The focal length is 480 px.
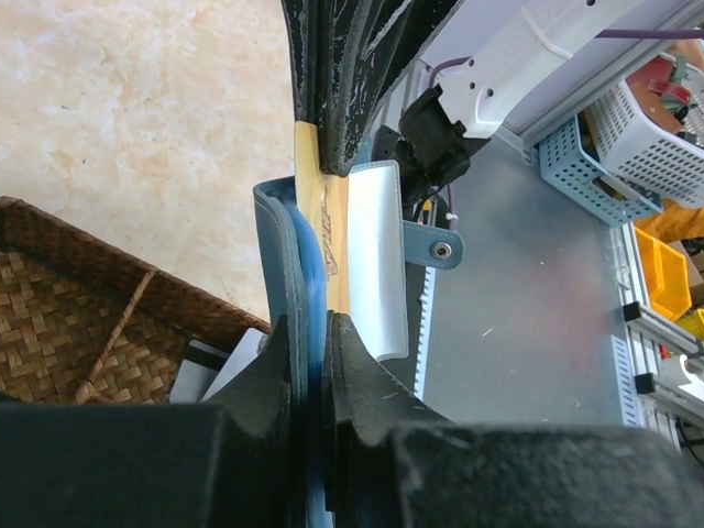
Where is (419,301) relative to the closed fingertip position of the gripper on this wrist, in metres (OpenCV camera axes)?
(0.088, 0.025, 0.410)

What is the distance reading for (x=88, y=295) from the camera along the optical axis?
1.196 feet

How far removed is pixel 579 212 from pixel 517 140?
169 millimetres

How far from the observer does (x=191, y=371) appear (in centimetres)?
38.1

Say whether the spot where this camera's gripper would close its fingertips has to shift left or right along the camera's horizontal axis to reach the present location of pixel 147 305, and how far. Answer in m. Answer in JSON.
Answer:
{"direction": "left", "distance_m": 0.156}

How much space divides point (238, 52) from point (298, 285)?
1.810 feet

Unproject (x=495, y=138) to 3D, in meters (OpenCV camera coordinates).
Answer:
(0.241, -0.214, 0.823)

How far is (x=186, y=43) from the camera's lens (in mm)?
539

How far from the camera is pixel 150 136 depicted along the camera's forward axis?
0.459m

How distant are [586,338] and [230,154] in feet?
1.856

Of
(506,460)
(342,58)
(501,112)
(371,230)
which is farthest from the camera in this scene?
(501,112)

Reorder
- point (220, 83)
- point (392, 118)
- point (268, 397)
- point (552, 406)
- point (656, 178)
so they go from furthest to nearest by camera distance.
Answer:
point (656, 178) > point (392, 118) > point (552, 406) > point (220, 83) > point (268, 397)

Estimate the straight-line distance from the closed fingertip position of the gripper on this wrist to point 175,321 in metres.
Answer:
0.276

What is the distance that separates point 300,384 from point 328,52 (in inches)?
3.62

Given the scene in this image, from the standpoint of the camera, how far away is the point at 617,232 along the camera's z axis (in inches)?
35.78

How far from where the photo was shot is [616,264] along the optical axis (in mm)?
861

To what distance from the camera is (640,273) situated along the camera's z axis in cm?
88.3

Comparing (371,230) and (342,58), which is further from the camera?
(371,230)

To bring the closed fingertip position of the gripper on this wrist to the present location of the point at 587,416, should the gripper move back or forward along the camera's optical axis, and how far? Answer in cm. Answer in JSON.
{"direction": "back", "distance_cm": 11.4}

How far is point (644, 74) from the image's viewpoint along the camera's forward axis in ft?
2.668

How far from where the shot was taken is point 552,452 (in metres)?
0.033

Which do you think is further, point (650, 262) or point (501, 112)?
point (650, 262)

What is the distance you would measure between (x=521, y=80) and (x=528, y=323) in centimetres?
33.7

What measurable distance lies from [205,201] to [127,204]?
7.5 centimetres

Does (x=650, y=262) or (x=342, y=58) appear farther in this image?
(x=650, y=262)

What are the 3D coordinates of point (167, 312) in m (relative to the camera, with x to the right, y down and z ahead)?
(-0.150, 0.040, 0.377)

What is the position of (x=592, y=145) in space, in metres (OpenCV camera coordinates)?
(0.396, -0.196, 0.812)
